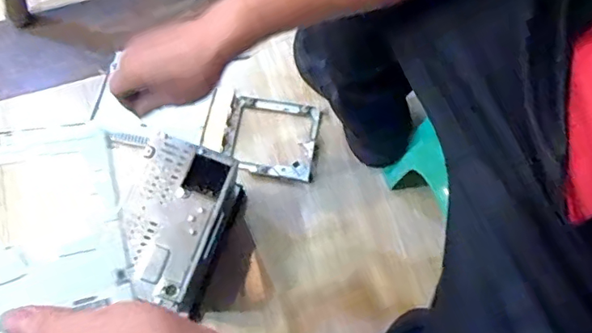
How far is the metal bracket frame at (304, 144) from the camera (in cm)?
79.2
